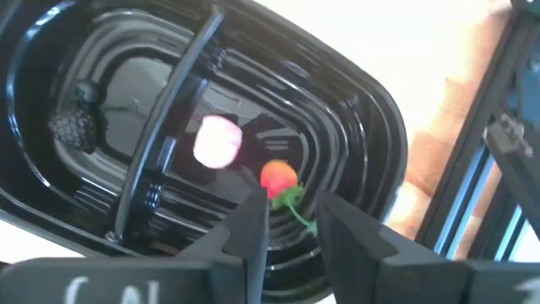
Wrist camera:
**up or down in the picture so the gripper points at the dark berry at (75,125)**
up

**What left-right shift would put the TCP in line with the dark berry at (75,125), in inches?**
5 left

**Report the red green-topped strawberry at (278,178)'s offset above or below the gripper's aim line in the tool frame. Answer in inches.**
1 down

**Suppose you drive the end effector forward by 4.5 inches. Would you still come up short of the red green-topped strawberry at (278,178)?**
no

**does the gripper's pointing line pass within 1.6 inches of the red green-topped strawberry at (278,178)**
yes

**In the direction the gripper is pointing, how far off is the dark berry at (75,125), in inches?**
2

